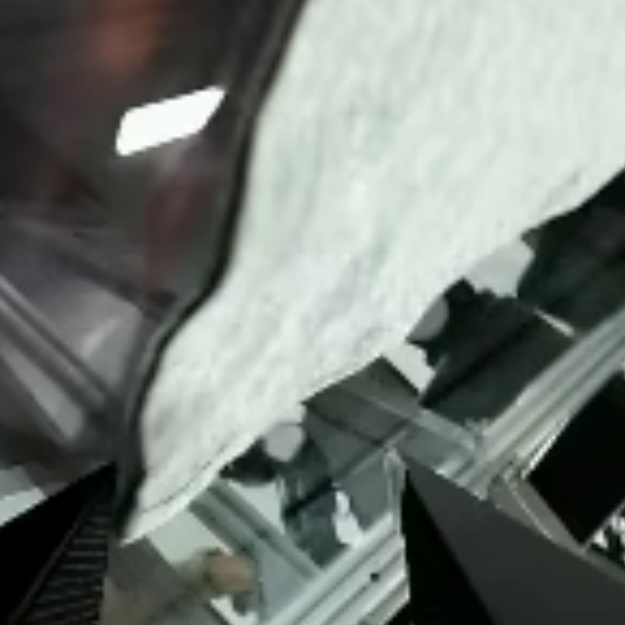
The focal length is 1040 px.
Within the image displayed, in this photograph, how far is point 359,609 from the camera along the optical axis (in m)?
0.564

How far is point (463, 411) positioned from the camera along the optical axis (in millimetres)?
576

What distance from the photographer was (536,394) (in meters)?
0.653

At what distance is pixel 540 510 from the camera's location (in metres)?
0.671

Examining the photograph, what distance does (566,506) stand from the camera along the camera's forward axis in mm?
833

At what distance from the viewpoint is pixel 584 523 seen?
2.717 ft

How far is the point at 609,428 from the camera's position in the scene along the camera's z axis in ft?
2.656

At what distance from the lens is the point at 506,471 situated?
68.3 cm

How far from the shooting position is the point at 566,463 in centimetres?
82.8
